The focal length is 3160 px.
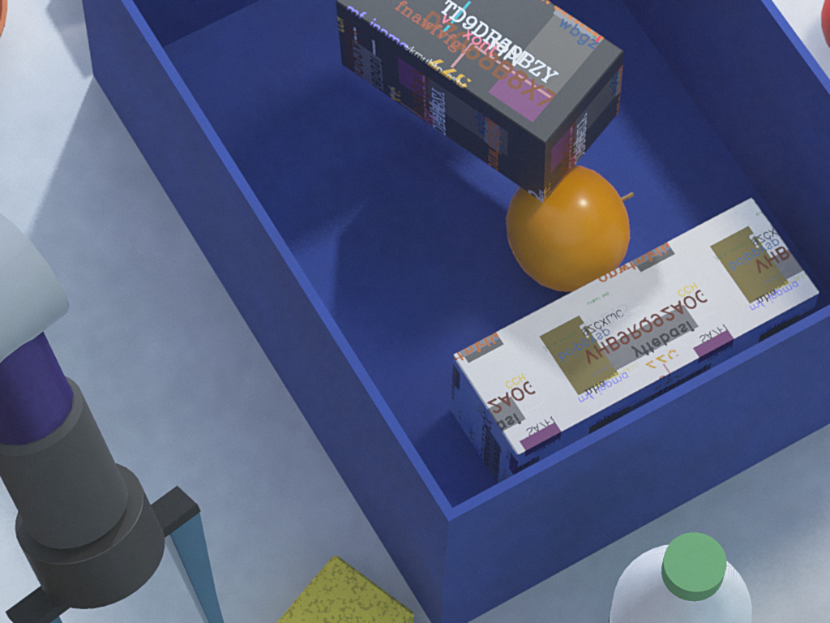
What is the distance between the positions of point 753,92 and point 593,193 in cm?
10.6

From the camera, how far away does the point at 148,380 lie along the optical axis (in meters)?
1.763

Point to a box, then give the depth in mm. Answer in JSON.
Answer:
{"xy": [491, 77], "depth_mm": 1683}

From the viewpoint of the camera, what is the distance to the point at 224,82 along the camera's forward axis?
184.2 cm

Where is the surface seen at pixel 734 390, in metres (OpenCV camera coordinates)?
(0.164, 0.040, 1.618)

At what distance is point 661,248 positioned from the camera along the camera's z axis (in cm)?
172.1

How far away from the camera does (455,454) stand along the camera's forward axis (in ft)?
5.720

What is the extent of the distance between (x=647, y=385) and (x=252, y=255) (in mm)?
222

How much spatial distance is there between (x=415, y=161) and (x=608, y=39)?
14.0 cm

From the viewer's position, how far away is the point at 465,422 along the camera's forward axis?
173.6 cm

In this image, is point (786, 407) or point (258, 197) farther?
point (258, 197)

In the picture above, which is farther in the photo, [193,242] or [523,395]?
[193,242]

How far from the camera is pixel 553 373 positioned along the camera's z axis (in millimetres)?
1687

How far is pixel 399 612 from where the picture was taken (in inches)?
66.09

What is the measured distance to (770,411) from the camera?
5.514ft

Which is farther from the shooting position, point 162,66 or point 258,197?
point 258,197

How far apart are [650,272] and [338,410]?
0.191 metres

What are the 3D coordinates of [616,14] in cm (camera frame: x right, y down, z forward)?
(11.9, -17.6, 186.6)
